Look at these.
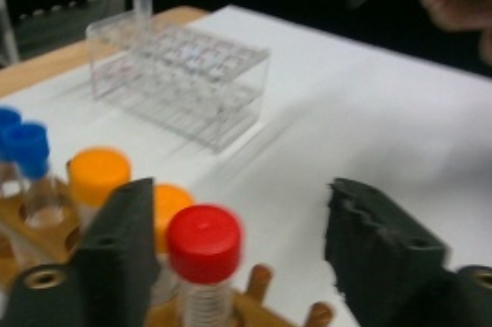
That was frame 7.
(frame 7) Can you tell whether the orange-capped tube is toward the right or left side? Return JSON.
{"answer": "left"}
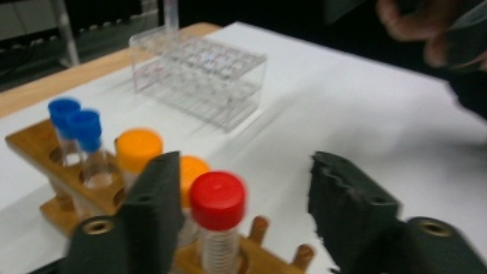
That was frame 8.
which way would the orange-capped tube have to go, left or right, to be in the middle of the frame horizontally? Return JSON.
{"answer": "right"}
